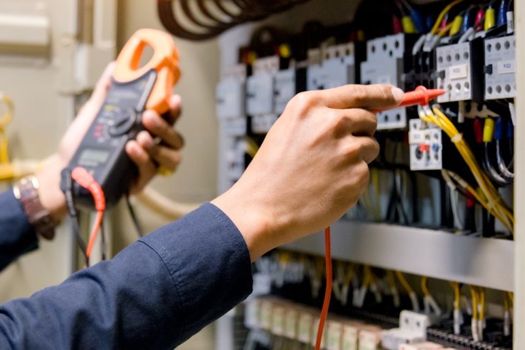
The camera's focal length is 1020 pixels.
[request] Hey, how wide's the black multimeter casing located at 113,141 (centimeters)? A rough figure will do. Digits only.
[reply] 6
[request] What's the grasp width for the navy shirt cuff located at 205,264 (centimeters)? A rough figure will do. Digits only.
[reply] 9
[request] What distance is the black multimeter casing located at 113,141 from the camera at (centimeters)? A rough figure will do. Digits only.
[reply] 110
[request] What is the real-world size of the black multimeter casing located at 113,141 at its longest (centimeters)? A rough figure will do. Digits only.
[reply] 16
